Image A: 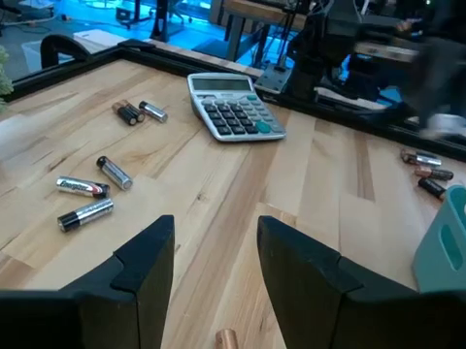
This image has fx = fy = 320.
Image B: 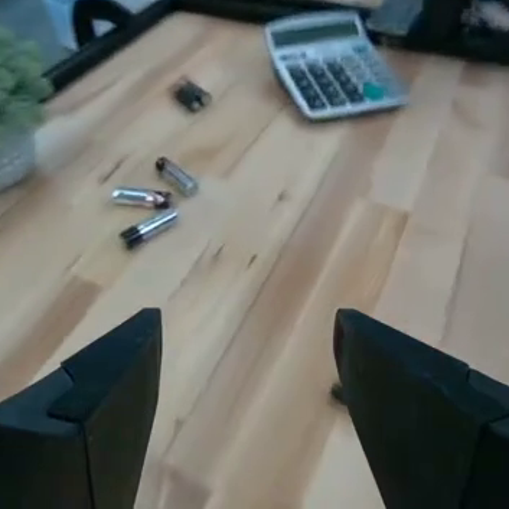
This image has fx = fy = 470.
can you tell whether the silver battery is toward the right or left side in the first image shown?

Left

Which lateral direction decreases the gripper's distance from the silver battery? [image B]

Left

